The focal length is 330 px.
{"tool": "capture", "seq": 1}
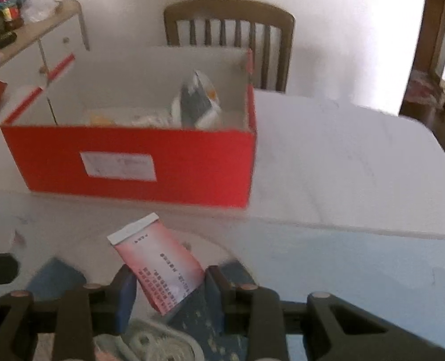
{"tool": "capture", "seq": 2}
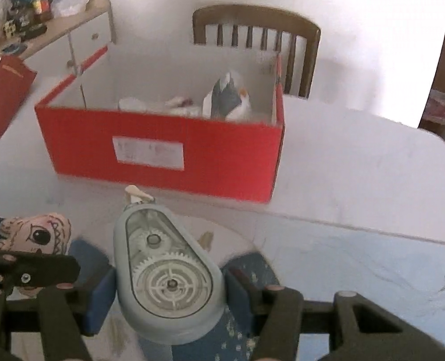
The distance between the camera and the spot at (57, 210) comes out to 35.5 cm.
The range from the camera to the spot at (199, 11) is 104.5 cm.
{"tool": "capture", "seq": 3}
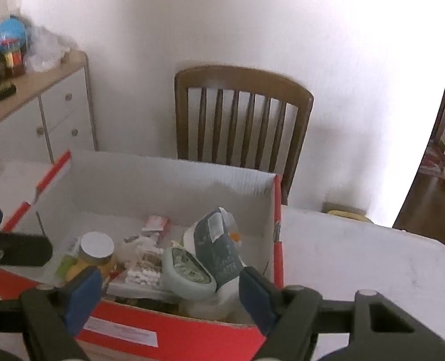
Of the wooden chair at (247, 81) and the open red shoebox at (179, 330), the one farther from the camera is the wooden chair.
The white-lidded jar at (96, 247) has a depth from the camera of 33.4 cm.
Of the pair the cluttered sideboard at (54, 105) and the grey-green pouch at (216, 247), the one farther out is the cluttered sideboard.
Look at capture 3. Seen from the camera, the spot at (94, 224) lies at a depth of 44.2 cm.
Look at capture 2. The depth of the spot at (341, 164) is 44.0 cm.
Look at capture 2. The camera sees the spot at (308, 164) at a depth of 43.6 cm.
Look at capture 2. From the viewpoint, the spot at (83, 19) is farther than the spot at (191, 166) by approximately 61.3 cm.
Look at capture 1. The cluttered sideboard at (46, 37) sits 87.8 cm from the camera.
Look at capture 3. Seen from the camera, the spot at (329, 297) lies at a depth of 37.9 cm.
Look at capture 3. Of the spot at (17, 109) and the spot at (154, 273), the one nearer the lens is the spot at (154, 273).
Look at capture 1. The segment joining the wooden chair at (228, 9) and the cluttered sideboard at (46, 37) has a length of 60.9 cm.
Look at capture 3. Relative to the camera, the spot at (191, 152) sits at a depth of 120.3 cm.
